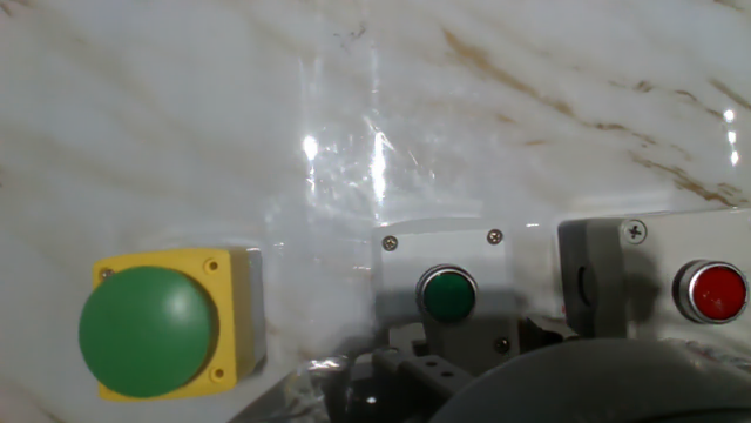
If the goal is to get the green button at (147, 333) farther from the photo's vertical midline, should I tap its right or left side? Return JSON. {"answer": "right"}
Which image half, left or right, should the arm drop a lid in so it is on the other side from the green button at (147, 333)? Return JSON. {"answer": "right"}
